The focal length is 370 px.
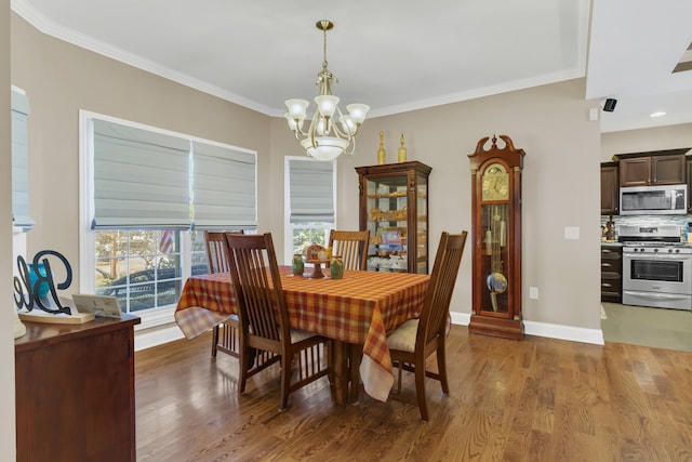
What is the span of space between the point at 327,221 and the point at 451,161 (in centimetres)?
172

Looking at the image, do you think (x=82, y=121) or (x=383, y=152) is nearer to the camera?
(x=82, y=121)

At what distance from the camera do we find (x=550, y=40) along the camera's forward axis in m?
2.96

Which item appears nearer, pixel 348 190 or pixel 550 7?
pixel 550 7

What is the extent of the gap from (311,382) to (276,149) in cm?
310

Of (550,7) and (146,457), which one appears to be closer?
(146,457)

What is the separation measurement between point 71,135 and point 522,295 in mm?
4313

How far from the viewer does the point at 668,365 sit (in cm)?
292

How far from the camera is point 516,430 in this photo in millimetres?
2021

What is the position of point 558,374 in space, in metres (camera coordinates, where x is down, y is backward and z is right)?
(1.06, -2.75, 1.57)

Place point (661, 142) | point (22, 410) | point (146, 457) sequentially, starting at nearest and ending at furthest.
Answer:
point (22, 410) → point (146, 457) → point (661, 142)

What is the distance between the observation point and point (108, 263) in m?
3.24

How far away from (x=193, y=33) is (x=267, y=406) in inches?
108

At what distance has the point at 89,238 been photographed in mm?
3043

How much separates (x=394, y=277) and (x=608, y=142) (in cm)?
486

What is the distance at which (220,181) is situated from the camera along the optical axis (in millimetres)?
4027

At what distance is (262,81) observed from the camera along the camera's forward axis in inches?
149

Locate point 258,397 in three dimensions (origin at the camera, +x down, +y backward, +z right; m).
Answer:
(1.07, -2.39, -0.56)

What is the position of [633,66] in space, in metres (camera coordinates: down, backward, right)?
(-1.25, -2.82, 2.18)

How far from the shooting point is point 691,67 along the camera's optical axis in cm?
294

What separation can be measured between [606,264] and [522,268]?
240 centimetres

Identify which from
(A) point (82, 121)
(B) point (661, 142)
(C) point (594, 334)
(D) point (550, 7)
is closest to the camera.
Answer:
(D) point (550, 7)

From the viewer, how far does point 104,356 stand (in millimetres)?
1232
